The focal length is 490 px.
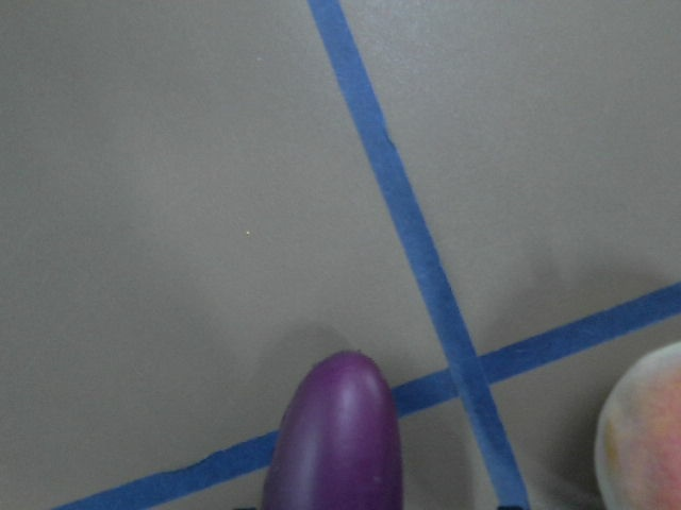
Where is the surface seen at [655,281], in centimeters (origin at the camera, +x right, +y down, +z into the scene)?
(10.4, 0.8, 16.2)

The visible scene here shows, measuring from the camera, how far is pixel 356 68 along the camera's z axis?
0.163 m

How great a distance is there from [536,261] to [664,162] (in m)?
0.055

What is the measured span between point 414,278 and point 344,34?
0.084 metres

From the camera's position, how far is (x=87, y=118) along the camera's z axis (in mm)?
161

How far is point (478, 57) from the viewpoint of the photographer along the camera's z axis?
0.537 feet

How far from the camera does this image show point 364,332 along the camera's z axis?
0.160 meters

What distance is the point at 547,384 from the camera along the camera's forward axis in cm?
16.1

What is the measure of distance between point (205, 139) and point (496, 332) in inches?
4.47

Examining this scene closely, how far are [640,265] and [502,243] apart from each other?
0.151 ft

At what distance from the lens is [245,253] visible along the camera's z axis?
16.0cm

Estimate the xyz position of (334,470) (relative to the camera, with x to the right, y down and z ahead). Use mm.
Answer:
(-2, 54, 126)

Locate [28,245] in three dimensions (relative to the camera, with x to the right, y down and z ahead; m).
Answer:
(-0.101, -0.004, 0.159)

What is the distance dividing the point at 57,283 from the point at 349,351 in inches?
3.80

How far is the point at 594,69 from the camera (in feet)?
0.539

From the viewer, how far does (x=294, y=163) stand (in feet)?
0.530

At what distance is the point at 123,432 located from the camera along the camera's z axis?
6.23 inches

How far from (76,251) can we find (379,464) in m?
0.115
